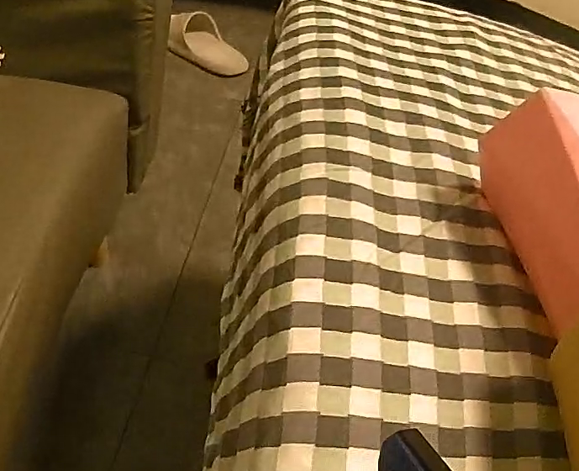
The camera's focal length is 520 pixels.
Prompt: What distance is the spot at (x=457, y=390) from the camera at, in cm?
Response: 16.0 centimetres.

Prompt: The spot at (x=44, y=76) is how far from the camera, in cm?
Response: 56.5 centimetres.

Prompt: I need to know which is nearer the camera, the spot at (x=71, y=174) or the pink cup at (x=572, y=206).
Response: The pink cup at (x=572, y=206).

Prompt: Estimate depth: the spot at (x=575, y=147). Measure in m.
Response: 0.165 metres.

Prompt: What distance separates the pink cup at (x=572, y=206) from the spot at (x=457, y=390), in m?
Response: 0.074 metres.

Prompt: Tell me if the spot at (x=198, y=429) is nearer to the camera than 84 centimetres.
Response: Yes.

